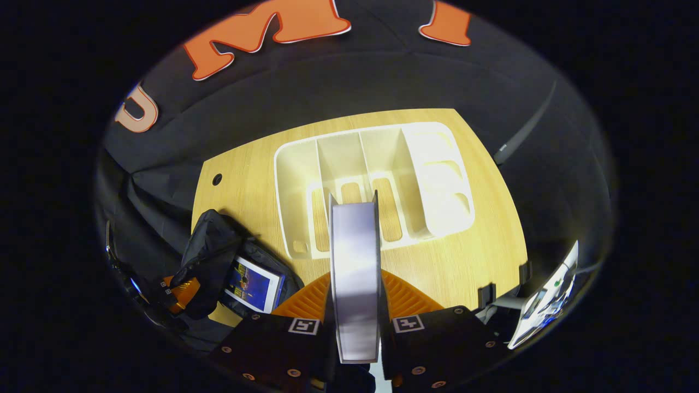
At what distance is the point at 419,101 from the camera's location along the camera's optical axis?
0.465 m

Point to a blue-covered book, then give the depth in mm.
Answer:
(254,285), 347 mm

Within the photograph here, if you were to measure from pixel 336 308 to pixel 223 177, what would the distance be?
667mm

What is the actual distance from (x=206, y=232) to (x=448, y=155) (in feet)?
1.948

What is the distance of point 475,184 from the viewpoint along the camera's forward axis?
15.90 inches

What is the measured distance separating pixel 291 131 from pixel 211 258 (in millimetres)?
524

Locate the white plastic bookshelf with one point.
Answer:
[368,183]

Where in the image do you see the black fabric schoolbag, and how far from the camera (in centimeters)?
[218, 256], 33.0 centimeters

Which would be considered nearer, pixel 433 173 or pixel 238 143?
pixel 433 173

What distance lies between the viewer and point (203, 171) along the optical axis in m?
0.572

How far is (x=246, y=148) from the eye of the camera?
1.844 ft

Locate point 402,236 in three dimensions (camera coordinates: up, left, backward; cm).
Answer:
(-9.2, -11.9, -38.2)

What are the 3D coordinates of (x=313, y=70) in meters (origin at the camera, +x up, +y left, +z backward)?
(0.348, 0.086, -0.296)

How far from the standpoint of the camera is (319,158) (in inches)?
12.06

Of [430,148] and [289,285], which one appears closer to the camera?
[430,148]

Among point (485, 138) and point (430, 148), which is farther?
point (485, 138)

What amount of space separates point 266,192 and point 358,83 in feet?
1.437

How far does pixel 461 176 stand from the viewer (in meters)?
0.264

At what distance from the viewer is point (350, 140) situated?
307mm

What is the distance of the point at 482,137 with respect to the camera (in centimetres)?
62.9
